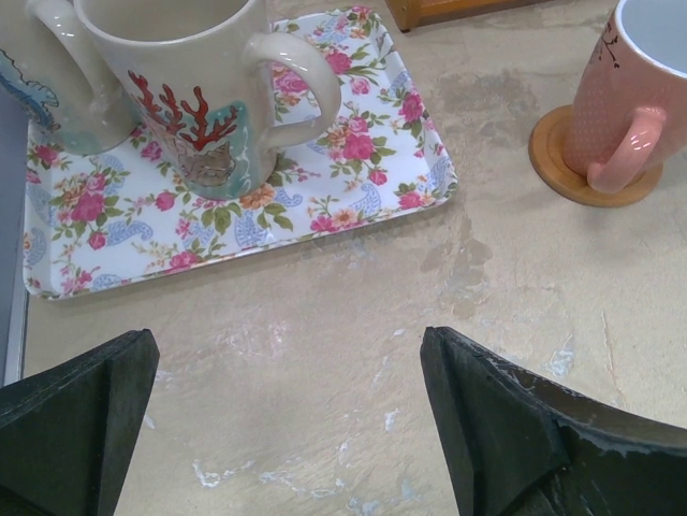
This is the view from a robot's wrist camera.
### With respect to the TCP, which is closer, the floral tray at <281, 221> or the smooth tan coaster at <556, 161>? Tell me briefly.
That would be the floral tray.

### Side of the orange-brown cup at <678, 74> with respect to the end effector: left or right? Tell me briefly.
Easy: right.

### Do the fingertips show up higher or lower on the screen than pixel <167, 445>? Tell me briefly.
In the picture, the fingertips appear higher than pixel <167, 445>.

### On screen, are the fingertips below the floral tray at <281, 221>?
Yes.

